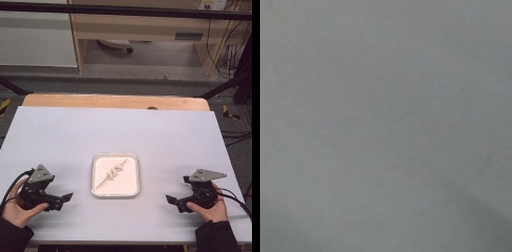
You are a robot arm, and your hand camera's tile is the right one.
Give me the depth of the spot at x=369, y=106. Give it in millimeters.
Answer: approx. 137 mm
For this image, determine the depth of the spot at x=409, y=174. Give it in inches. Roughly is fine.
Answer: approx. 5 in
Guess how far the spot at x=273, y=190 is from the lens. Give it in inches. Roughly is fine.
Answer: approx. 5 in
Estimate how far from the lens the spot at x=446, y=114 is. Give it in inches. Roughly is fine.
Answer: approx. 5 in
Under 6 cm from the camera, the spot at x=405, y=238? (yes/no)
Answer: no
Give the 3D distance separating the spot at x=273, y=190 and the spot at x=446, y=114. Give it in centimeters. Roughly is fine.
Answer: approx. 5 cm
